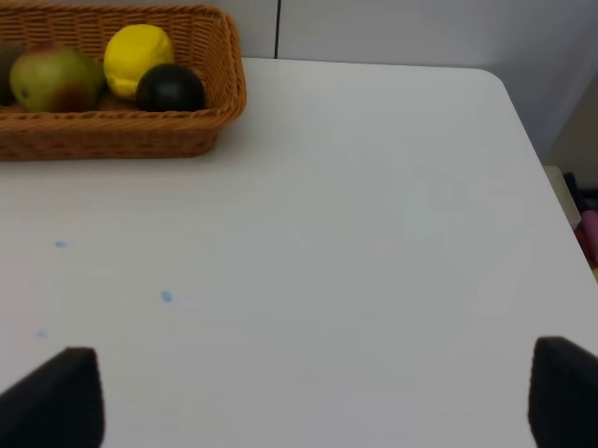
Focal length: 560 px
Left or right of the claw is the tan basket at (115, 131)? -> left
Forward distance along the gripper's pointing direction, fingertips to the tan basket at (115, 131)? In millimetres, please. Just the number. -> 375
